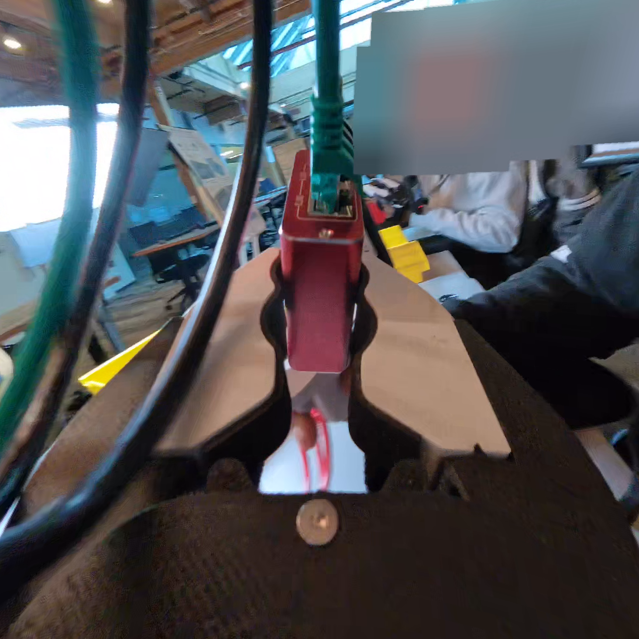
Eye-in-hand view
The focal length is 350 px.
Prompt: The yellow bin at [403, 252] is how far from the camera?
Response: ~751mm

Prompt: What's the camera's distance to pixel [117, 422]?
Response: ~70mm

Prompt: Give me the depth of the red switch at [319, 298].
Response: ~109mm

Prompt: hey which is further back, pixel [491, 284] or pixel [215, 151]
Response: Pixel [215, 151]

